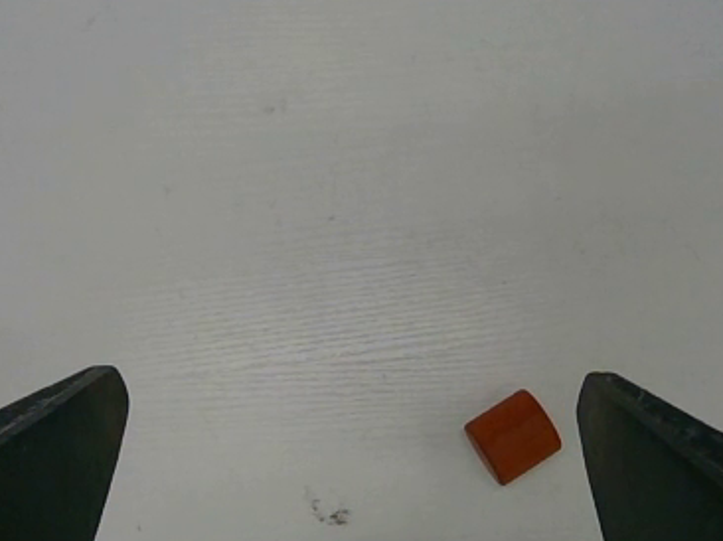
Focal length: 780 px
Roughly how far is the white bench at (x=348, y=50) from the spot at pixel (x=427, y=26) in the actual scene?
3.9 centimeters
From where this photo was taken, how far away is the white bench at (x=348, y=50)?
36.4 centimeters
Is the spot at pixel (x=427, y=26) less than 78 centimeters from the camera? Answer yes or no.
yes
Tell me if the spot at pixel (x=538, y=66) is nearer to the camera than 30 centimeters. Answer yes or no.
no
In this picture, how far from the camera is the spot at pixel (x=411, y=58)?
36.2 centimeters
